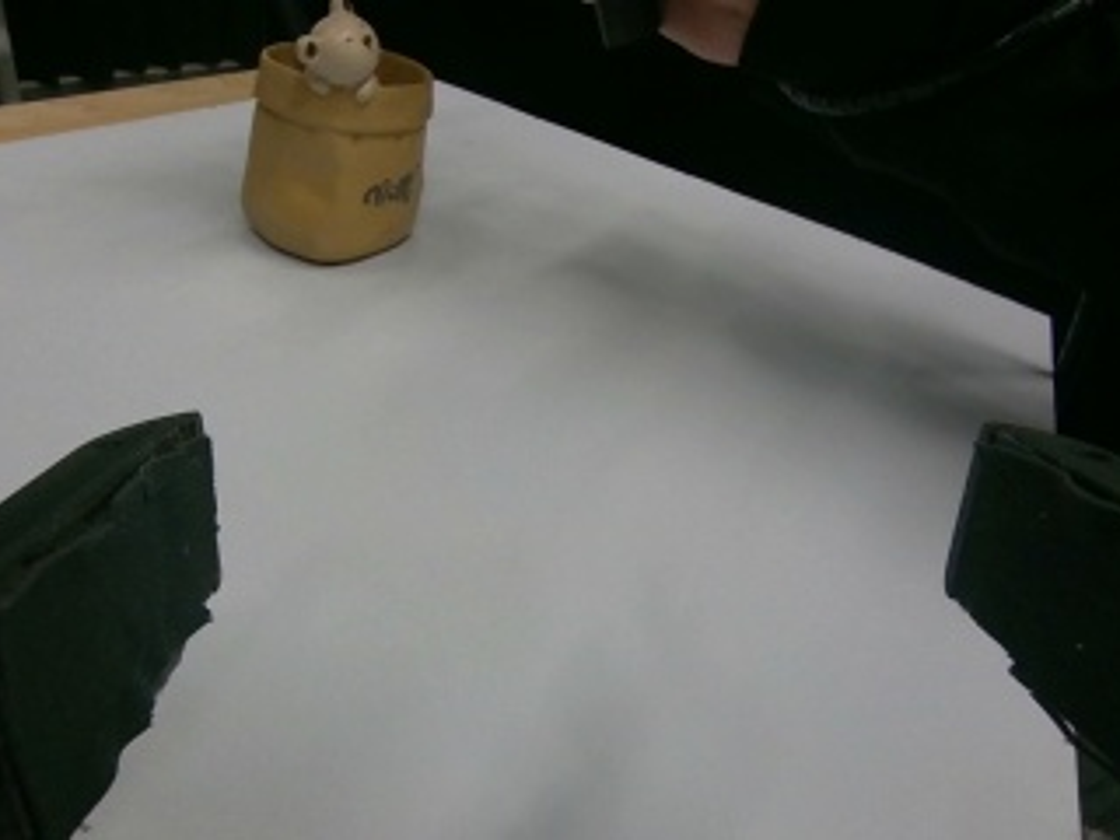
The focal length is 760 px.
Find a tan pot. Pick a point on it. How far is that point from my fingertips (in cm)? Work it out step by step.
Where the fingertips would meet: at (575, 470), depth: about 11.4 cm
Tan pot: at (334, 180), depth: about 32.2 cm
Forward = object depth - fingertip depth = 32.2 - 11.4 = 20.8 cm
Right of the fingertips: about -8.5 cm
Down from the fingertips: about -10.9 cm
Distance = sqrt(forward^2 + right^2 + down^2) = sqrt(20.8^2 + (-8.5)^2 + (-10.9)^2) = 25.0 cm
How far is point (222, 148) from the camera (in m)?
0.424
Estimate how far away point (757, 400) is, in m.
0.326
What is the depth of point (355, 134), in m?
0.314
